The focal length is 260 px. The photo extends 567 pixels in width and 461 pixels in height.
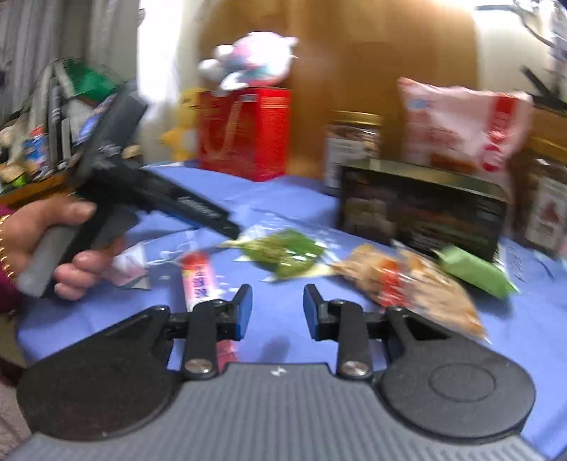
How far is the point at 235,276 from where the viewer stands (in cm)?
24.0

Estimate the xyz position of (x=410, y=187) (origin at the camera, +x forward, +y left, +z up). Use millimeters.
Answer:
(248, -139, 42)

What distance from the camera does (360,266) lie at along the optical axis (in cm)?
22.4

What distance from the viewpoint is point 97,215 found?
0.172 m

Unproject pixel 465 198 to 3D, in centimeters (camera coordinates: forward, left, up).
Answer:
(21.2, -18.5, 2.9)

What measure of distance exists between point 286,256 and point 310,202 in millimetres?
190

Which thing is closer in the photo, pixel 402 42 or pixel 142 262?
pixel 142 262

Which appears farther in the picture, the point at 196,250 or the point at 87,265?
the point at 196,250

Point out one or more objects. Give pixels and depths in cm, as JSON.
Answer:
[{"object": "pink-and-white stick packet", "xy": [200, 284], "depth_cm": 17.8}]

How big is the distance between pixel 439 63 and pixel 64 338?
0.637 m

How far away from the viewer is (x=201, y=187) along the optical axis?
0.481 meters

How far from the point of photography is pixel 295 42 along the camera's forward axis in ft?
1.625

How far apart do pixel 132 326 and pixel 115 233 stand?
0.153 meters

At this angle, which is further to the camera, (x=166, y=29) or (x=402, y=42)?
(x=166, y=29)

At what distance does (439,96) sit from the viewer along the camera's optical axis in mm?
329

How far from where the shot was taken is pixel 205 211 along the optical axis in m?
0.201

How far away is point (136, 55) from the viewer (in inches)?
26.23

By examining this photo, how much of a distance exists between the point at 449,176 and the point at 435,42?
10.50 inches
